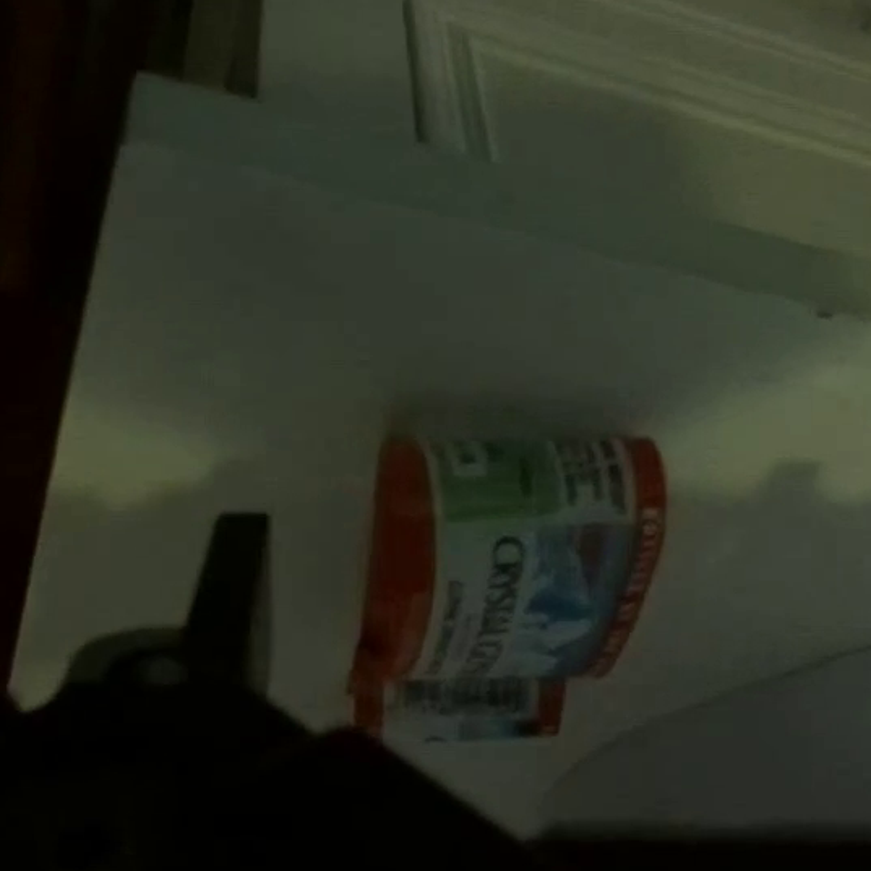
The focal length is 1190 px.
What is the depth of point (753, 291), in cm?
16.9
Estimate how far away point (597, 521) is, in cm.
17.7
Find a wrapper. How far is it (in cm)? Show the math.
Location: (514, 560)
Opposite edges: (368, 566), (643, 605)
Size in pixels = √((643 − 368)² + (605 − 566)²) = 278 px
Real size ≈ 4.4 cm
Depth = focal length × real size ÷ size in pixels = 1190 × 4.4 ÷ 278 = 18.8 cm
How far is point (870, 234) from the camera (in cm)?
24.5
